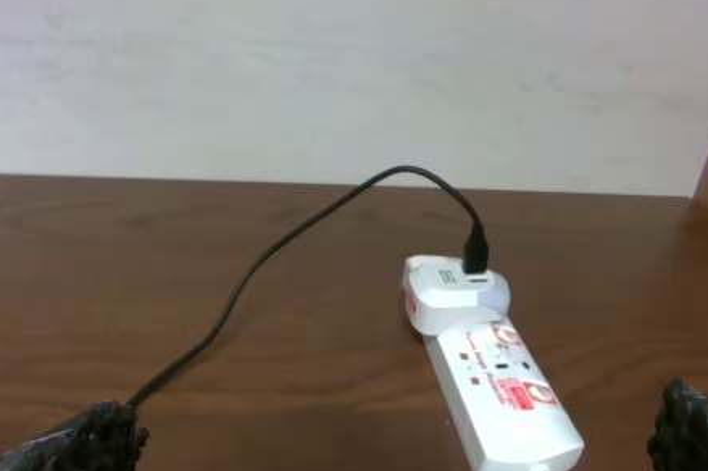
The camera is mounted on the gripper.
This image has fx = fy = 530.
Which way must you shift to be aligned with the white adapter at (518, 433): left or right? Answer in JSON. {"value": "right"}
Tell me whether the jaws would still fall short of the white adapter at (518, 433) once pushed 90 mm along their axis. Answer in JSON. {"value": true}
